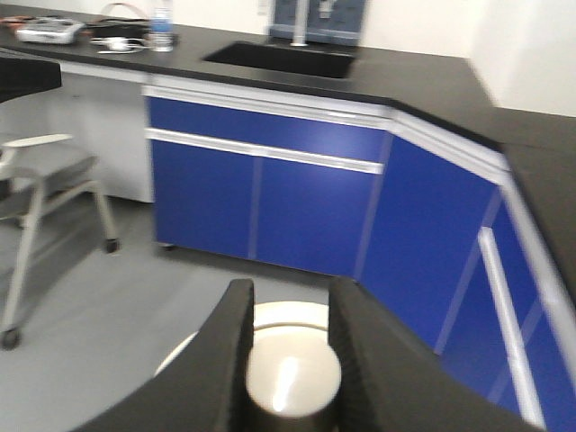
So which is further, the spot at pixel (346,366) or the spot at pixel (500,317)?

spot at pixel (500,317)

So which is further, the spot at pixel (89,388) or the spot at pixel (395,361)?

spot at pixel (89,388)

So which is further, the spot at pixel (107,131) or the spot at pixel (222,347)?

spot at pixel (107,131)

